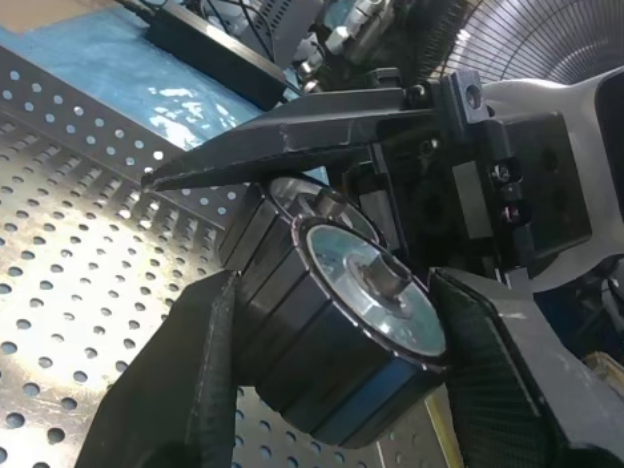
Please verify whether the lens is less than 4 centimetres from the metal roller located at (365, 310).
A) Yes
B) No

B

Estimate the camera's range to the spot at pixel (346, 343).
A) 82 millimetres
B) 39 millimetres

A

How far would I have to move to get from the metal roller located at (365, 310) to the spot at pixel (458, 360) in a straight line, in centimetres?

2.0 centimetres

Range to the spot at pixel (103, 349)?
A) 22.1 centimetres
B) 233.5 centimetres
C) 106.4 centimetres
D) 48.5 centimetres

A

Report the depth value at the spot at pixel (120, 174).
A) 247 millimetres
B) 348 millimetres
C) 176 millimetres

B

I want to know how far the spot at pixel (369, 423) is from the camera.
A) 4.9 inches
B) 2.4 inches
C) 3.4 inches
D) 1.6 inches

C

